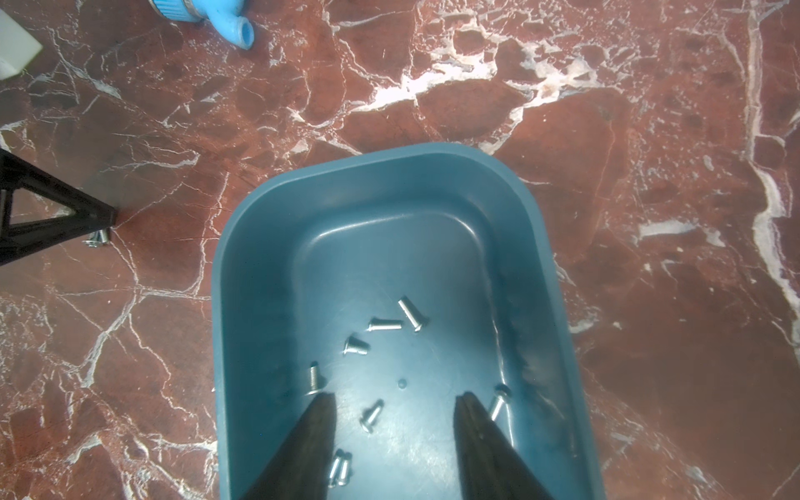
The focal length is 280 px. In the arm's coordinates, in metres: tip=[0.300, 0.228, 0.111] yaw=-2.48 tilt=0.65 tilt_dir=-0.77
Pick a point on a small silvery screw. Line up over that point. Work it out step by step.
Small silvery screw: pixel (371, 415)
Going straight down, the gripper lands at: (409, 355)
Offset right in the image ~ -0.026 m
Offset up in the image ~ -0.037 m
Image right, in the arm's axes = (cos(yaw), sin(yaw)) = (cos(-2.48), sin(-2.48)) = (-0.789, -0.614)
Image up, in the arm's axes = (-sin(yaw), cos(yaw)) = (0.614, -0.789)
Move = offset right * image right + offset up * image up = -0.026 * (-0.789, -0.614) + (-0.037) * (0.614, -0.789) = (-0.002, 0.045) m
Target = tip + move = (0.300, 0.228) + (-0.002, 0.045) = (0.298, 0.273) m
Distance to move = sqrt((-0.002)**2 + 0.045**2) = 0.045 m
Lined up to begin with (within 0.02 m)? 0.045 >= 0.02, so no
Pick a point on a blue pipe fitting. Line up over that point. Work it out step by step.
Blue pipe fitting: pixel (234, 21)
Going straight down, the gripper lands at: (409, 355)
Offset right in the image ~ -0.137 m
Offset up in the image ~ 0.233 m
Image right, in the arm's axes = (cos(yaw), sin(yaw)) = (cos(-2.48), sin(-2.48)) = (-0.789, -0.614)
Image up, in the arm's axes = (-sin(yaw), cos(yaw)) = (0.614, -0.789)
Move = offset right * image right + offset up * image up = -0.137 * (-0.789, -0.614) + 0.233 * (0.614, -0.789) = (0.251, -0.100) m
Target = tip + move = (0.300, 0.228) + (0.251, -0.100) = (0.551, 0.128) m
Distance to move = sqrt(0.251**2 + (-0.100)**2) = 0.270 m
Lined up to begin with (within 0.02 m)? 0.270 >= 0.02, so no
